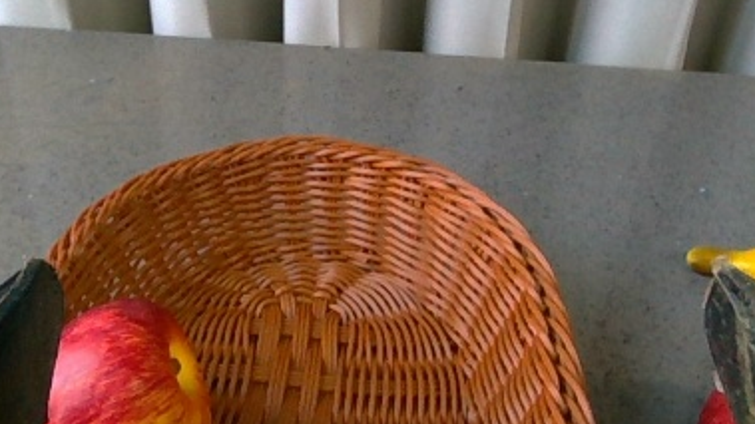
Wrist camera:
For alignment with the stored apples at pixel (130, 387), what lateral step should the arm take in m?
0.070 m to the left, roughly.
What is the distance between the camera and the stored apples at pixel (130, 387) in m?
Around 0.280 m.
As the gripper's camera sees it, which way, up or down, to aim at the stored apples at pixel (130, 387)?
Looks like down.
